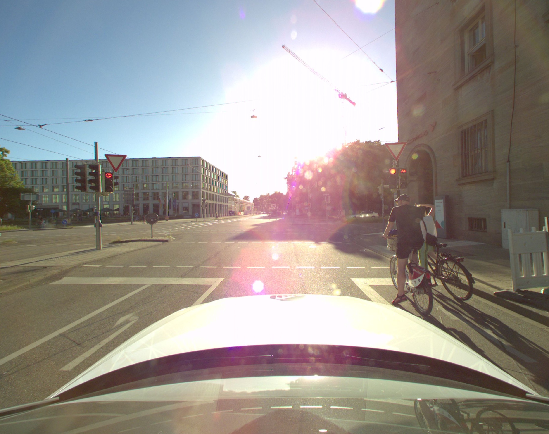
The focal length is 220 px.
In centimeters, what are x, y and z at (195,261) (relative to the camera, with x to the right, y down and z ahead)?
(-250, 141, 717)

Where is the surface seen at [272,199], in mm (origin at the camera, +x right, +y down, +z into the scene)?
(-551, -6159, 76977)

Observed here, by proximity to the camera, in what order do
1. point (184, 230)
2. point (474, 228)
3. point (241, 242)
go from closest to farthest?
point (474, 228) → point (241, 242) → point (184, 230)

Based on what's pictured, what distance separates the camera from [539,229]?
350 centimetres

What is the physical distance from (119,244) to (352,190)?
3861 cm

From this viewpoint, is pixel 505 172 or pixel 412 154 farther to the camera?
pixel 412 154

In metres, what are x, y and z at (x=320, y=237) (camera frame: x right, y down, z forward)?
(2.86, 1.24, 13.44)

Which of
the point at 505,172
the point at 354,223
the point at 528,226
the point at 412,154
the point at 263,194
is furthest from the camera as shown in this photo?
the point at 263,194

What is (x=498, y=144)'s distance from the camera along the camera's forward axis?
284 inches

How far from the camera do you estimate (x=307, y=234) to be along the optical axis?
1538cm

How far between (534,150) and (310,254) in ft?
24.7

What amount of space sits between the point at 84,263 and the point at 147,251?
2167 millimetres

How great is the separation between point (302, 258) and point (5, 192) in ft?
185

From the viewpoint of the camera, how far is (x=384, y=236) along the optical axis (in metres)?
4.19

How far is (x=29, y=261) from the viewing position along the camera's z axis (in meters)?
7.47

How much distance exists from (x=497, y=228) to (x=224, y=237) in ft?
42.9

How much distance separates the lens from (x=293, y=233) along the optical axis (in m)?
16.3

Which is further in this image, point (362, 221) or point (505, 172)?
point (362, 221)

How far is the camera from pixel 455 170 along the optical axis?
9.23 meters

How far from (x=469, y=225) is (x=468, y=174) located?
2106 mm

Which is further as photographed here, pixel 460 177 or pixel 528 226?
pixel 460 177

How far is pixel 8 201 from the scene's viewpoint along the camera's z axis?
40.3 metres

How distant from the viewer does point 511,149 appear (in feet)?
22.3
